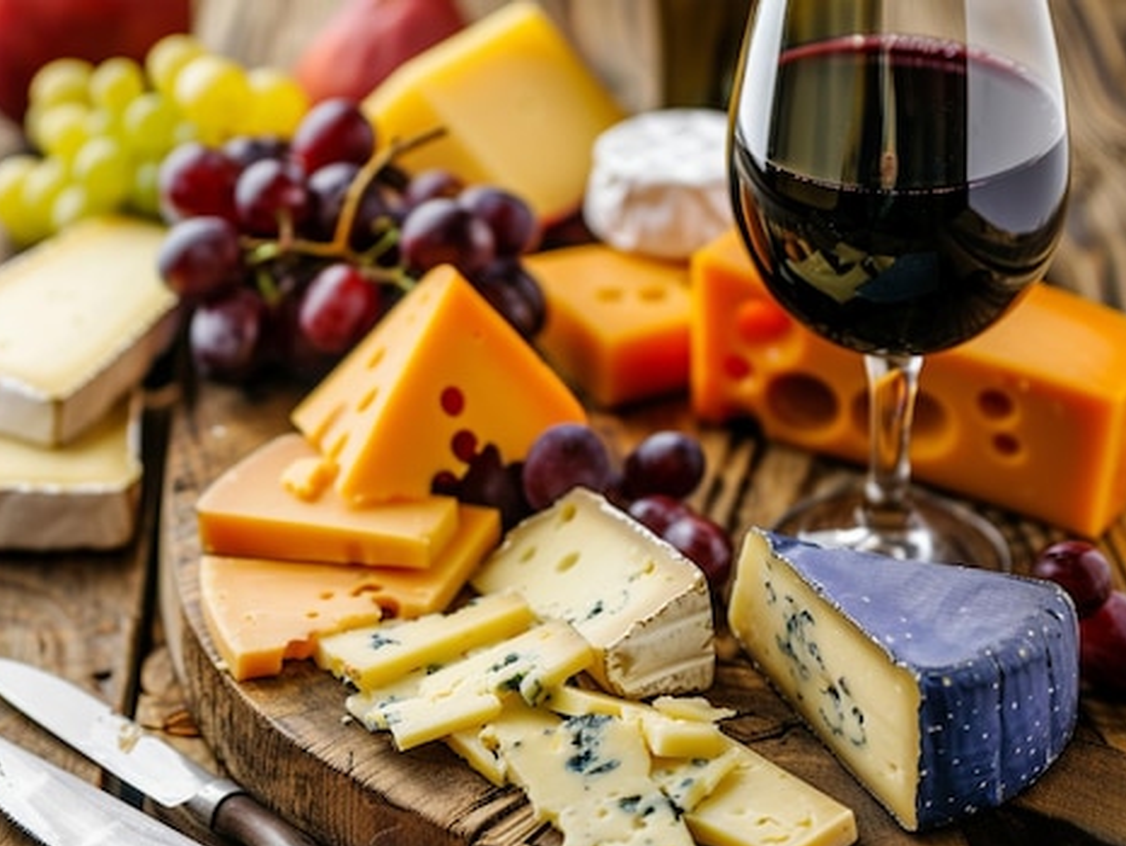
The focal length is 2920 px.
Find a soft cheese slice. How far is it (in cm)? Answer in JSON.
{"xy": [914, 670], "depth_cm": 63.8}
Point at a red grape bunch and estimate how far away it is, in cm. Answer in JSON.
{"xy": [322, 245], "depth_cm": 83.4}
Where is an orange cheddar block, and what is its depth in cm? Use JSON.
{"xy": [972, 397], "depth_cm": 78.3}
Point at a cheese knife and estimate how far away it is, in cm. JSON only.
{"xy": [209, 801], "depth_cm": 69.3}
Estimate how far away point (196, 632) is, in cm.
72.8
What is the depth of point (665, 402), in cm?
85.4
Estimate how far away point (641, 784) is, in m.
0.657
